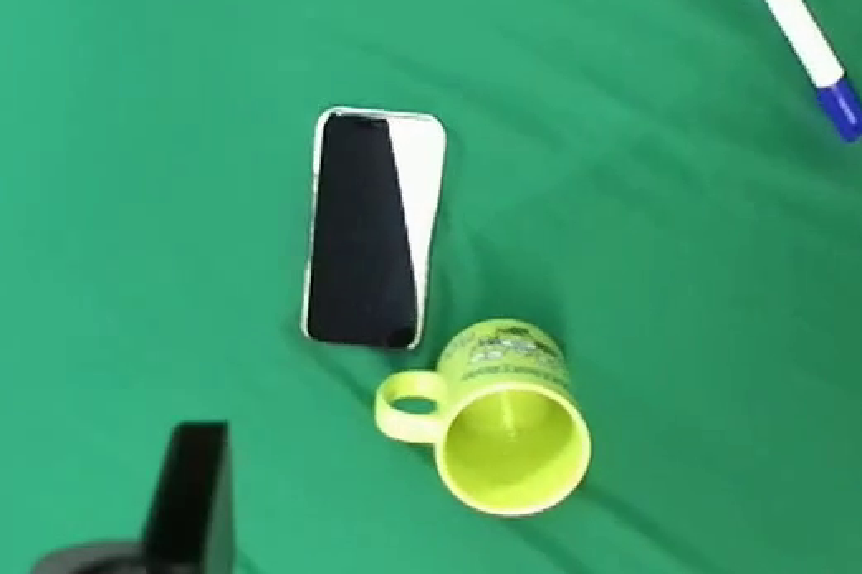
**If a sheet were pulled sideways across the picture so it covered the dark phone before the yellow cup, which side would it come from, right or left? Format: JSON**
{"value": "left"}

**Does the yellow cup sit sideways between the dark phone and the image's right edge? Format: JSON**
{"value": "yes"}

